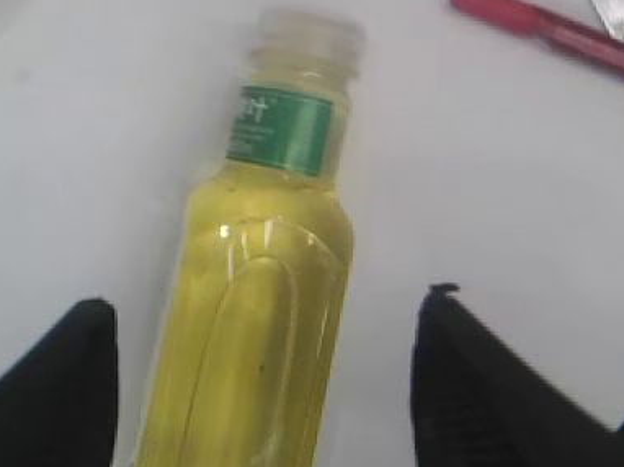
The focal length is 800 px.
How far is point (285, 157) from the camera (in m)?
0.274
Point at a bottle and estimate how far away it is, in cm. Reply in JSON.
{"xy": [252, 348], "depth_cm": 26.7}
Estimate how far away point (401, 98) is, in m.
0.328
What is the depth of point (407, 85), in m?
0.329
